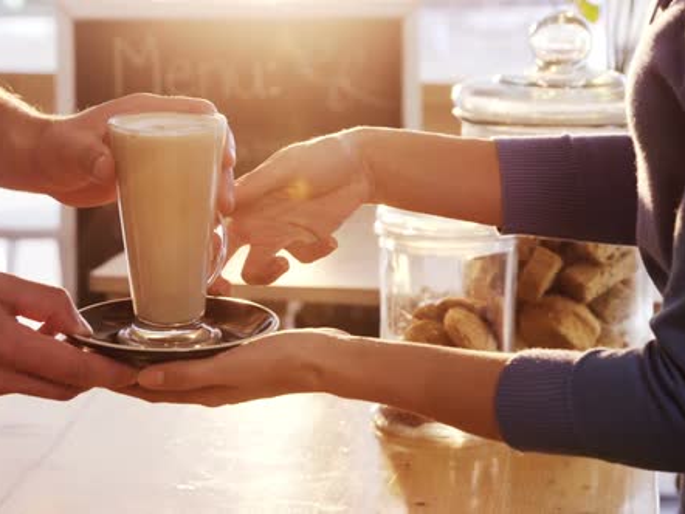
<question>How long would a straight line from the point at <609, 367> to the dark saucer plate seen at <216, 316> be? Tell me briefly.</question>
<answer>It comes to 0.29 m.</answer>
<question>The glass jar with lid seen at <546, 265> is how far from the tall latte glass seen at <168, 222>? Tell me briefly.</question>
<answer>They're about 0.38 m apart.</answer>
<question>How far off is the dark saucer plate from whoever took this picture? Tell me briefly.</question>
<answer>1.44 m, roughly.</answer>
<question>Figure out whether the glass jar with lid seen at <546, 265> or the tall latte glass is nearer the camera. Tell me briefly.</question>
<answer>That would be the tall latte glass.</answer>
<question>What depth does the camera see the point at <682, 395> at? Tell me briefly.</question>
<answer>Looks like 1.25 m.</answer>
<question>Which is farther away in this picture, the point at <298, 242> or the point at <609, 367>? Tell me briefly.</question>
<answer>The point at <298, 242> is further away.</answer>
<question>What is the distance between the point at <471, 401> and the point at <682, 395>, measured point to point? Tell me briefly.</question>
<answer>About 0.14 m.</answer>
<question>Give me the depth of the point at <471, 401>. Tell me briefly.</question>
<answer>About 1.32 m.</answer>
